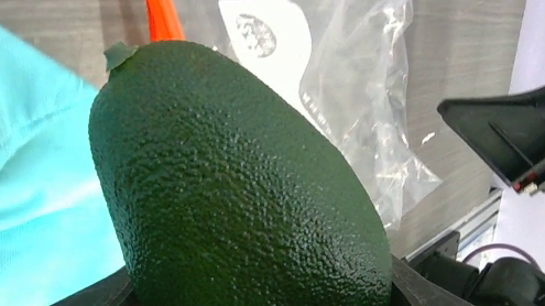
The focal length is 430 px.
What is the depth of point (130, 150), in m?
0.084
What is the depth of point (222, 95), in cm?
8.7
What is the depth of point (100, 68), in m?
0.216
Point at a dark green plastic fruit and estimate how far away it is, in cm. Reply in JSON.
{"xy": [249, 227], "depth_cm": 8.3}
